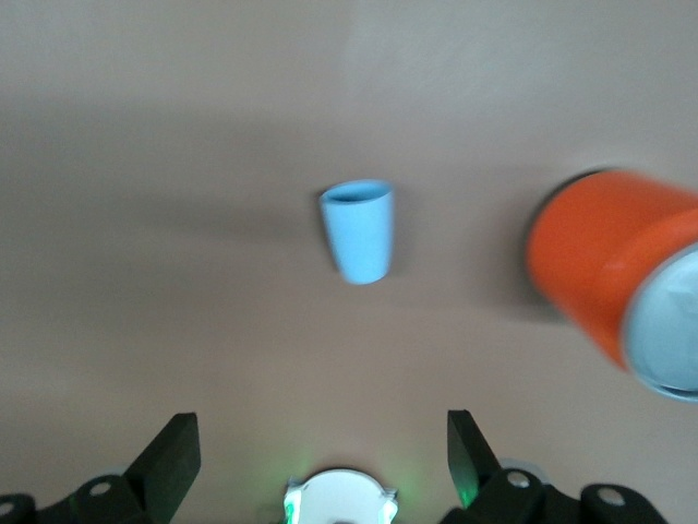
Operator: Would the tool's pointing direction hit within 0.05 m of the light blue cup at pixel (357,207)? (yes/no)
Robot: No.
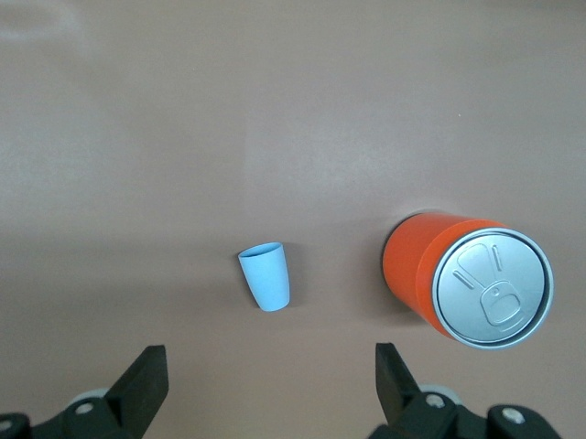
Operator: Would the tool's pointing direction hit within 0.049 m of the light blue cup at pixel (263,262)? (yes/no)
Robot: No.
